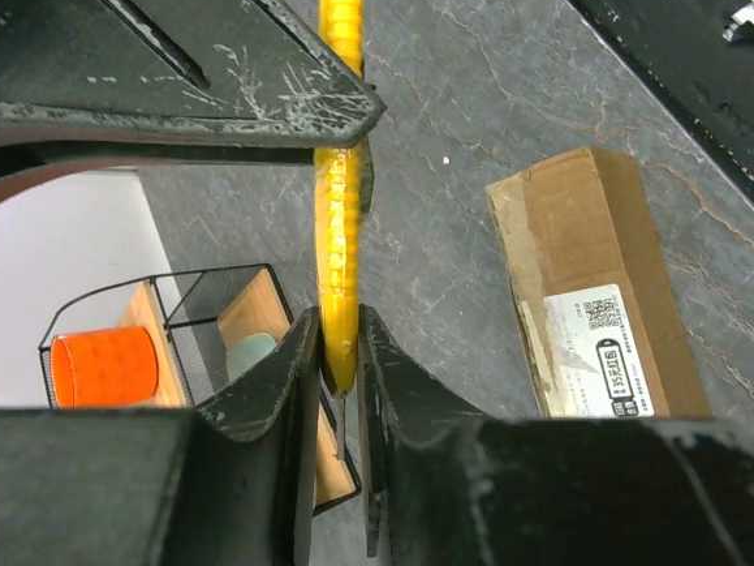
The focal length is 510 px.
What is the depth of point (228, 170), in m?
0.733
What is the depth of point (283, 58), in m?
0.106
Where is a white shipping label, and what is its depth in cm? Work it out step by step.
Pixel: (590, 334)
Opposite edges: (555, 368), (635, 346)
Size in the image = sqrt((635 - 555)^2 + (368 - 346)^2) = 83 px
Actual size: about 4.8 cm
Depth = focal length * actual size / size in the image = 510 * 4.8 / 83 = 29.5 cm
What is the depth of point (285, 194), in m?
0.635
